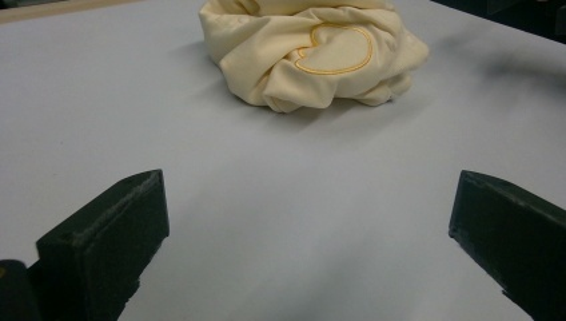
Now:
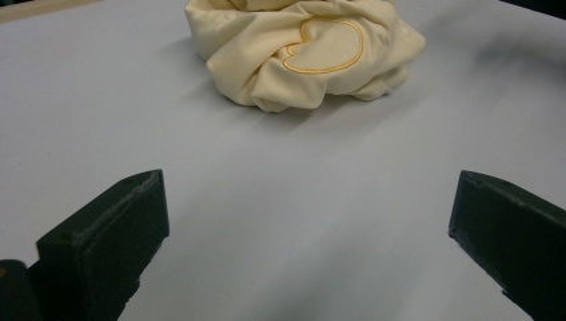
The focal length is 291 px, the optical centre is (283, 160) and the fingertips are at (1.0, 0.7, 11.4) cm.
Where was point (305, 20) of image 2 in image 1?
[315, 26]
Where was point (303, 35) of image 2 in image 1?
[314, 40]
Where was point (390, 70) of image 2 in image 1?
[395, 76]
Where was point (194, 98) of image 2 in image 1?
[203, 98]
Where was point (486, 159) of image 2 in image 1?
[488, 163]
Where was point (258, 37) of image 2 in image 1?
[271, 39]
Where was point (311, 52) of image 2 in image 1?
[322, 55]
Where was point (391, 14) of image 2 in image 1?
[397, 22]
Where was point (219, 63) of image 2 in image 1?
[233, 62]
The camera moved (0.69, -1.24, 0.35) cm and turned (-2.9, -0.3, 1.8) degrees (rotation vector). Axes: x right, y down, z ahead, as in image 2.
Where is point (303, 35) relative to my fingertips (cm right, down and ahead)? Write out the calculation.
Match in image 1: (314, 40)
Lens distortion: small
With the camera's turn undone = (314, 40) rotated by (2.9, 0.3, -1.8) degrees = (312, 21)
Shift in y = 21 - 35 = -14 px
Pixels from centre = 21 - 160 = -139 px
Depth = (focal length * move down - pixels from centre * move ahead) / shift = (291 * (-1.24) - (-139) * 0.35) / (-14) = (-360.84 - (-48.65)) / (-14) = -312.19 / (-14) = 22.3 cm
Right of the camera = (x - centre x) * depth / focal length = (303 - 283) * 22.3 / 291 = 1.5 cm
Down from the camera = (y - centre y) * depth / focal length = (35 - 160) * 22.3 / 291 = -9.6 cm
Offset = (right, down, depth) - fingertips = (1.5, -9.6, 22.3) - (1.0, 0.7, 11.4) = (0.5, -10.3, 10.9) cm
Between the fingers? no
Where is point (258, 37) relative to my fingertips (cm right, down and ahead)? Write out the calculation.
Match in image 1: (271, 39)
Lens distortion: small
With the camera's turn undone = (271, 39) rotated by (2.9, 0.3, -1.8) degrees = (268, 22)
Shift in y = 22 - 37 = -15 px
Pixels from centre = 22 - 160 = -138 px
Depth = (focal length * move down - pixels from centre * move ahead) / shift = (291 * (-1.24) - (-138) * 0.35) / (-15) = (-360.84 - (-48.3)) / (-15) = -312.54 / (-15) = 20.8 cm
Right of the camera = (x - centre x) * depth / focal length = (258 - 283) * 20.8 / 291 = -1.8 cm
Down from the camera = (y - centre y) * depth / focal length = (37 - 160) * 20.8 / 291 = -8.8 cm
Offset = (right, down, depth) - fingertips = (-1.8, -8.8, 20.8) - (1.0, 0.7, 11.4) = (-2.8, -9.5, 9.4) cm
Between the fingers? no
